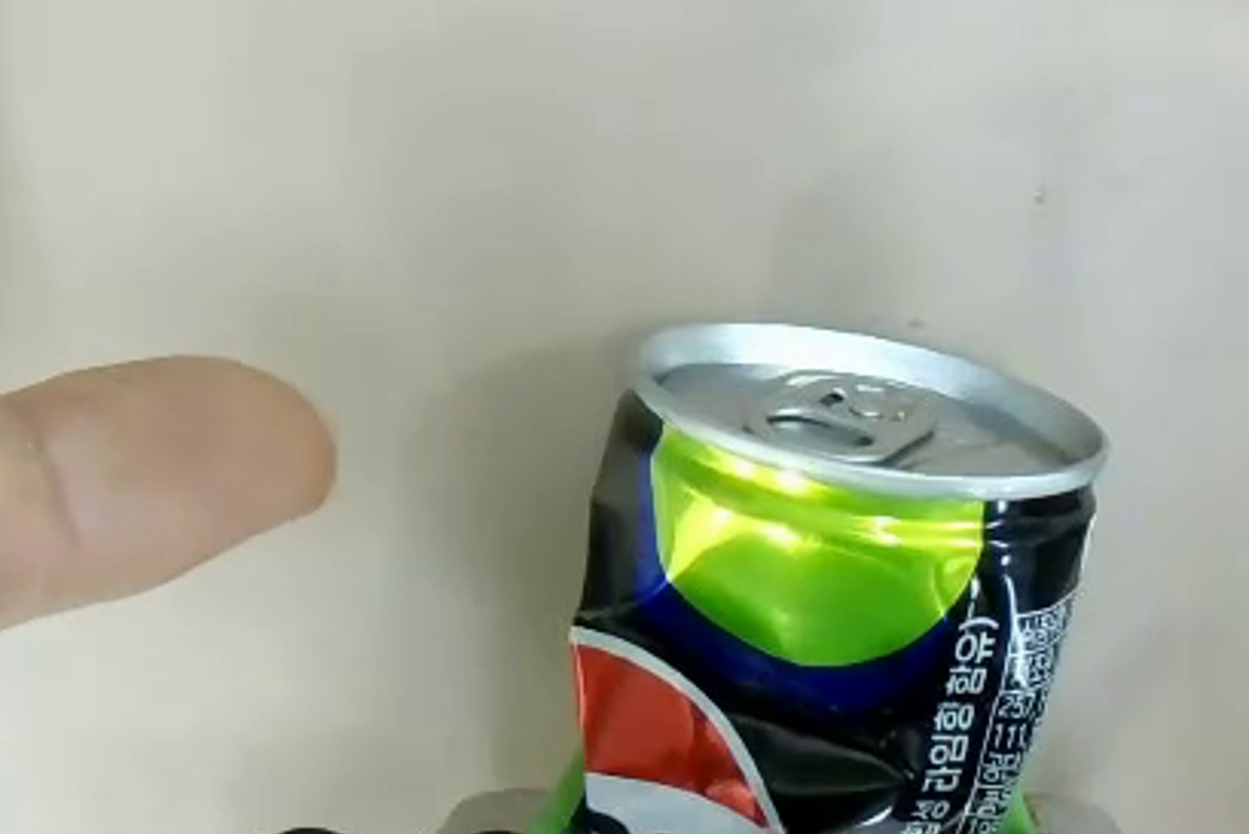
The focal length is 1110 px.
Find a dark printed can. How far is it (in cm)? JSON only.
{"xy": [841, 526], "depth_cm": 10.0}
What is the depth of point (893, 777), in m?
0.106
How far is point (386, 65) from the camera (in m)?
0.139
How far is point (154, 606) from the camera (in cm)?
15.7
